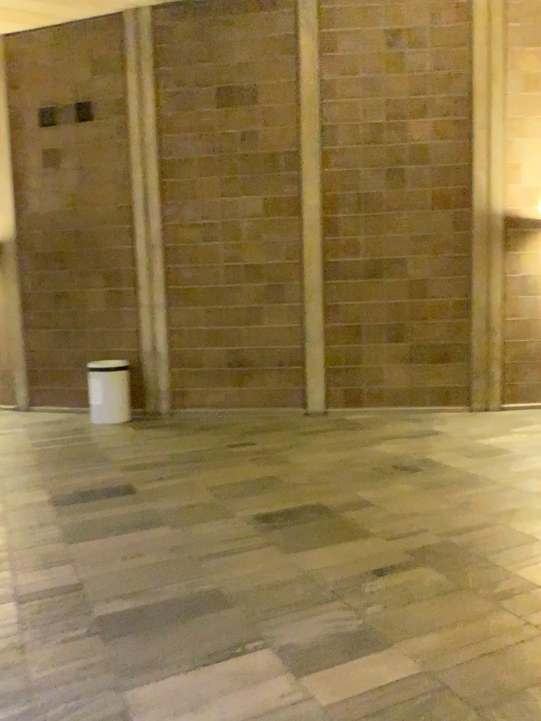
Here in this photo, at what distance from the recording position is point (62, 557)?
333cm

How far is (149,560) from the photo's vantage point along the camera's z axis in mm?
3271

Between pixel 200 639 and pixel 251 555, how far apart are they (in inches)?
33.4

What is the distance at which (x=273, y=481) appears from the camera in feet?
15.1

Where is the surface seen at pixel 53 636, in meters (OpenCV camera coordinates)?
(-0.91, 1.20, 2.55)

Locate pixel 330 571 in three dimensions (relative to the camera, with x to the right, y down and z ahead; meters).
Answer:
(0.31, 1.12, 3.08)

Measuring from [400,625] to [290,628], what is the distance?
47 centimetres

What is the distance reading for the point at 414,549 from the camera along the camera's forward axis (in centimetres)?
332

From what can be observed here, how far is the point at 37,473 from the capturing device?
16.0 feet

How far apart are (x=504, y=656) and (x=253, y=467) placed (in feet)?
9.30

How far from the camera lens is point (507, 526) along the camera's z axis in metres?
3.57

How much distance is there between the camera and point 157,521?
12.6 ft

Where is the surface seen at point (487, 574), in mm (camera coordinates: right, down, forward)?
(1090, 1109, 3004)

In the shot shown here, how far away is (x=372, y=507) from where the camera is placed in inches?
157

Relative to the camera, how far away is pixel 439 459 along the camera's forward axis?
4945 millimetres
